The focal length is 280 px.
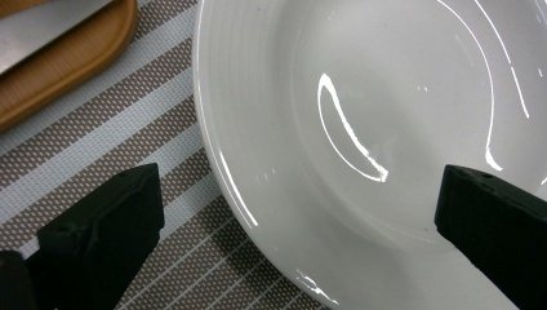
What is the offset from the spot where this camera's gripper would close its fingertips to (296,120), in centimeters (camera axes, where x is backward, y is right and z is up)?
(-1.5, 0.2, 2.2)

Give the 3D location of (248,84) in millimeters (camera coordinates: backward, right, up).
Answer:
(-106, -9, 26)

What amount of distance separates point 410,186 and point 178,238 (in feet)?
0.373

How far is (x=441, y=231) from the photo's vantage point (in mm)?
85

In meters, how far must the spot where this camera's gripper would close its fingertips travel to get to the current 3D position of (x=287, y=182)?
0.006

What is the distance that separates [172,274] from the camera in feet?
0.407

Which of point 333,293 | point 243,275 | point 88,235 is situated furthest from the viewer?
point 243,275

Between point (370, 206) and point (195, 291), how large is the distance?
0.089 metres

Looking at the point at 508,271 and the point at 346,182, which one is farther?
the point at 346,182

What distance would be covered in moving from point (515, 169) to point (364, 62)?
3.67 inches

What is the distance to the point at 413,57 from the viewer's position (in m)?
0.147

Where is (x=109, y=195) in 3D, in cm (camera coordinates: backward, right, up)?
(-6.5, -3.8, -1.0)

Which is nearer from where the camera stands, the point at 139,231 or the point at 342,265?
the point at 139,231

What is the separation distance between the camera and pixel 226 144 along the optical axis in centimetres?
9.9

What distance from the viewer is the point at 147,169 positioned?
0.079 meters

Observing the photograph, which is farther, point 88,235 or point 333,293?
point 333,293

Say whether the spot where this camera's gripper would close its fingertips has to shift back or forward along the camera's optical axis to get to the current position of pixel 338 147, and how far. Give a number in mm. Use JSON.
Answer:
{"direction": "forward", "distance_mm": 24}

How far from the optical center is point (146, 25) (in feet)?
0.417

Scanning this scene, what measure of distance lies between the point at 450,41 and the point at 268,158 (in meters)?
0.123

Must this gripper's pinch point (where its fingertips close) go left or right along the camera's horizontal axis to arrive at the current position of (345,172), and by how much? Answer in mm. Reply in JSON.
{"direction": "right", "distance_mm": 26}

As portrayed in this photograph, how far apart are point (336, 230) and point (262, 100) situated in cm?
6.0

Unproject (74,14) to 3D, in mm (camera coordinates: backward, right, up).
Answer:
(-113, -80, 57)

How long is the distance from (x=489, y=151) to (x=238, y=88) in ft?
0.437

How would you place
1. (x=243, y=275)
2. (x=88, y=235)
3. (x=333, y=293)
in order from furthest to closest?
(x=243, y=275) → (x=333, y=293) → (x=88, y=235)

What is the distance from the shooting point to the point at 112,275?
0.062m

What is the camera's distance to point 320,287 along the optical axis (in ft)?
0.340

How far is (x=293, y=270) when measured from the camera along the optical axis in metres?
0.101
